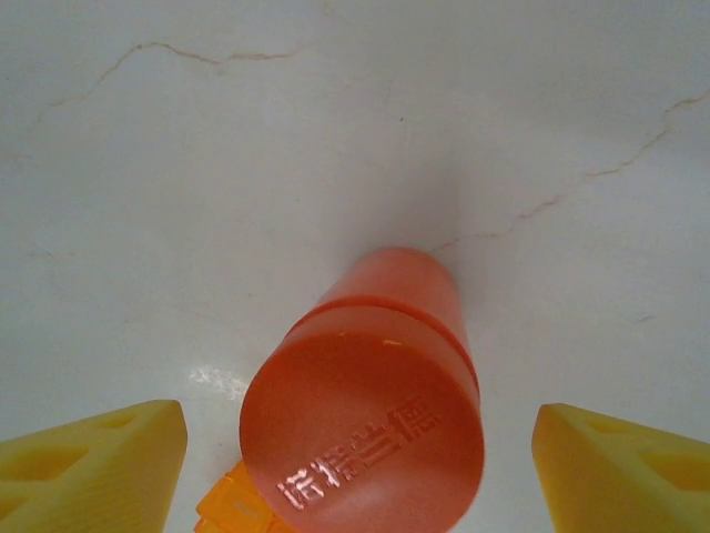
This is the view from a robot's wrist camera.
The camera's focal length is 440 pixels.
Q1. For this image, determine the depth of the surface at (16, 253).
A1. 22.1cm.

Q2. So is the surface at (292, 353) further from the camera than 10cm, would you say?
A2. No.

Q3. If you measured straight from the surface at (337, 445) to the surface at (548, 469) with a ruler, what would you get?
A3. 4.3cm.

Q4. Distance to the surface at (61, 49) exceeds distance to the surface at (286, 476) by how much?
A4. 10.6cm.

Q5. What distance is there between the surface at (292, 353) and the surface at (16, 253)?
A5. 21.2cm.

